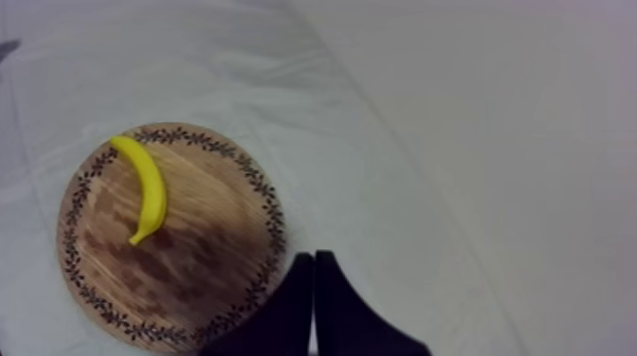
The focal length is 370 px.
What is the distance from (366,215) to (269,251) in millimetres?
154

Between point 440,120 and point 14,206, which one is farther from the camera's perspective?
point 440,120

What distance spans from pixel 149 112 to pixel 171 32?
0.160 metres

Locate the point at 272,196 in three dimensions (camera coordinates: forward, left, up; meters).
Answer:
(0.489, 0.075, -0.023)

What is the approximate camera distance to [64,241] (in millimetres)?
373

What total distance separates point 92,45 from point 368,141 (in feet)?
1.598

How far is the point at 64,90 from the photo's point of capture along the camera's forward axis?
0.446m

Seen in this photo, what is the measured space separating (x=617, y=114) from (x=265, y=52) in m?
0.536

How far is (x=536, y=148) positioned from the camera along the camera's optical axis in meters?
0.449

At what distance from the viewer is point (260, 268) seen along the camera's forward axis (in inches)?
17.69

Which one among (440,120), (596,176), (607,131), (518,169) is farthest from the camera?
(440,120)

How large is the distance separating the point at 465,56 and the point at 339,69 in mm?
225

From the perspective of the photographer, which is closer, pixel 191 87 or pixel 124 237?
pixel 124 237

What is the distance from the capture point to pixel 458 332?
51.3cm

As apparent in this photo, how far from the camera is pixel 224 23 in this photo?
58.1cm

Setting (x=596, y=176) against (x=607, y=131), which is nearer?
(x=607, y=131)

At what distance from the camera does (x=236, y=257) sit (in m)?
0.449

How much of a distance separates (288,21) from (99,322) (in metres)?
0.571

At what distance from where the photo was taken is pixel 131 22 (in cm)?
52.2

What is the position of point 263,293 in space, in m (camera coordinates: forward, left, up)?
(0.437, 0.080, -0.142)

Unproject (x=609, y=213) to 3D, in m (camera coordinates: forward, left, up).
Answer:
(0.384, -0.374, -0.045)

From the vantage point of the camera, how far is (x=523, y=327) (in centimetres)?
53.7

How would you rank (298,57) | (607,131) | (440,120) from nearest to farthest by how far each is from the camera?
(607,131), (440,120), (298,57)
